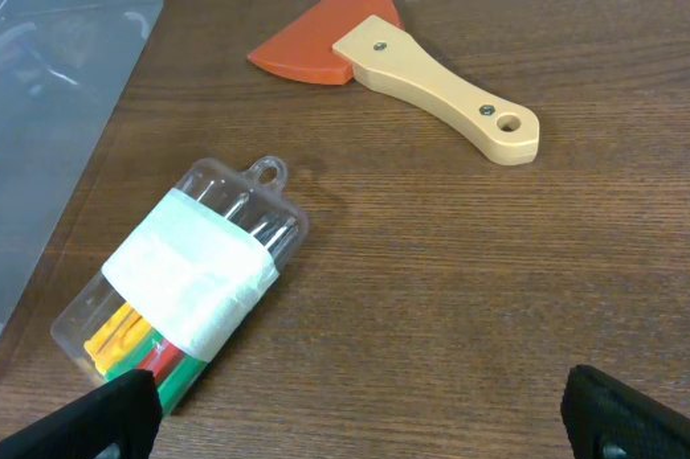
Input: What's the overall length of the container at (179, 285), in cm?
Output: about 12.5cm
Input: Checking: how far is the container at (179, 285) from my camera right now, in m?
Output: about 0.179m
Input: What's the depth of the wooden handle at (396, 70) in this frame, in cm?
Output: about 22.8cm
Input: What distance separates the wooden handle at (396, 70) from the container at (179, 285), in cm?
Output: about 15.2cm
